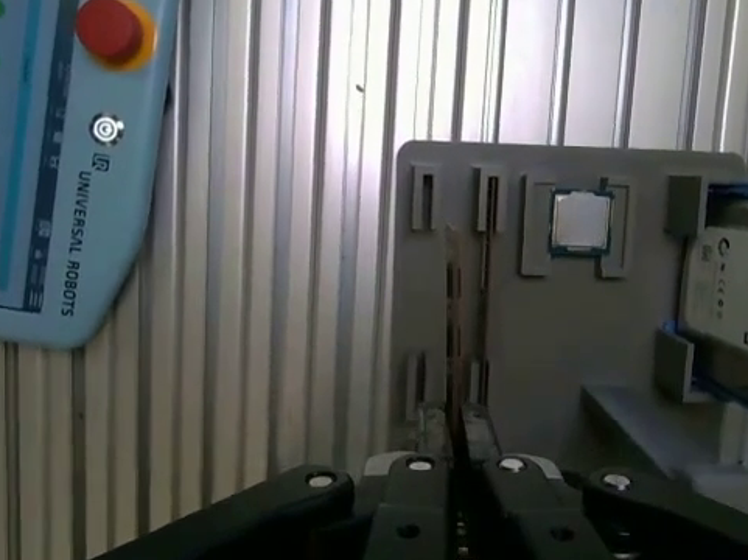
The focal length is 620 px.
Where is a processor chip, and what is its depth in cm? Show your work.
Pixel: (582, 221)
Opposite edges: (579, 252), (581, 191)
Size in pixels = sqrt((581 - 579)^2 + (252 - 191)^2) = 61 px
Real size: about 3.4 cm
Depth = focal length * real size / size in pixels = 620 * 3.4 / 61 = 34.6 cm
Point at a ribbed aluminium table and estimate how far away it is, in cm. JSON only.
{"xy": [296, 184], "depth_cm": 36.1}
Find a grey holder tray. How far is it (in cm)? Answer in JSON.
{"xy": [562, 386], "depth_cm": 37.0}
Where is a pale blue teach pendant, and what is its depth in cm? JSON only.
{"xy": [33, 108], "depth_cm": 32.1}
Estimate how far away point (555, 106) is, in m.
0.361
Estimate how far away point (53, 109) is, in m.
0.321
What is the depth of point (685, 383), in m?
0.333
